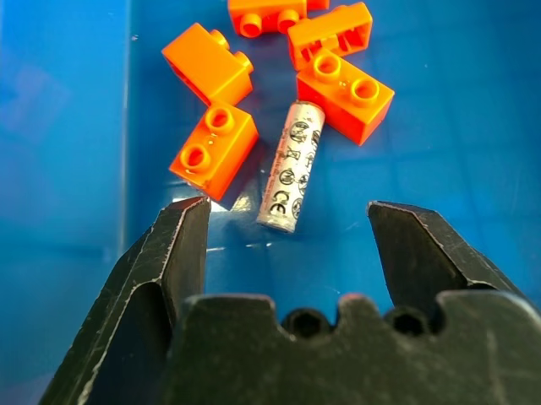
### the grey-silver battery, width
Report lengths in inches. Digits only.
0.6

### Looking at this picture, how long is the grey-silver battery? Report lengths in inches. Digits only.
2.1

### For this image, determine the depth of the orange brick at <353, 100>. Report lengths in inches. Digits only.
4.9

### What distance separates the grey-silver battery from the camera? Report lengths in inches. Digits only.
5.1

